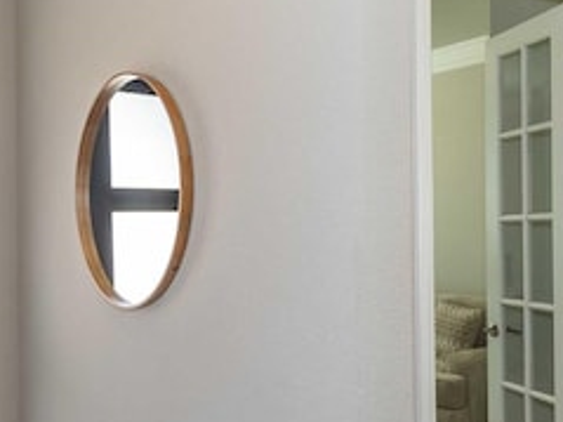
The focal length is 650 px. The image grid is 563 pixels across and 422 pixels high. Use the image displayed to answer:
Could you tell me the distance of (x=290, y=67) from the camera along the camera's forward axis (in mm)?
1704

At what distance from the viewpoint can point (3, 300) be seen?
11.0 ft

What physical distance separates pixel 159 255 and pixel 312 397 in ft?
2.76

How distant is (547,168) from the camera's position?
283 cm

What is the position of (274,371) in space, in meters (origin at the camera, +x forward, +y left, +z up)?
(1.73, 0.02, -0.43)

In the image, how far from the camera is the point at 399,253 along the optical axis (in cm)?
159

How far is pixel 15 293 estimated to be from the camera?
11.2 feet

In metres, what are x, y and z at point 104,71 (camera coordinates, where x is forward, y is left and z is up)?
(2.59, 0.68, 0.53)

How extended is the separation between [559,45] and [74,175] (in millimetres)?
2068

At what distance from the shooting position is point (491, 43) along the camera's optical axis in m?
3.11

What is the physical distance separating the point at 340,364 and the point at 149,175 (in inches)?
42.7

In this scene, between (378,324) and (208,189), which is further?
(208,189)

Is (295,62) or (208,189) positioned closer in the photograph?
(295,62)

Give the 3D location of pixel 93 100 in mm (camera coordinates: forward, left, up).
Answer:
(2692, 756, 440)

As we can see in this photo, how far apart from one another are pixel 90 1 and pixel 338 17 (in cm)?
150

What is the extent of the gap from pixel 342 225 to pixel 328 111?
280 millimetres

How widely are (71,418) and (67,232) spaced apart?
31.5 inches

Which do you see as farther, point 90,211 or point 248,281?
point 90,211

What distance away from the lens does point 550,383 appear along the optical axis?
2.78 m

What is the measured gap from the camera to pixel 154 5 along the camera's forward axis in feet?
7.48

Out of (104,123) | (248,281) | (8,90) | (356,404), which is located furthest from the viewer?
(8,90)

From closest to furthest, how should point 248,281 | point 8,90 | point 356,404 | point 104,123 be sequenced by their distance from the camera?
1. point 356,404
2. point 248,281
3. point 104,123
4. point 8,90

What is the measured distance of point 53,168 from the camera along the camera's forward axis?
119 inches
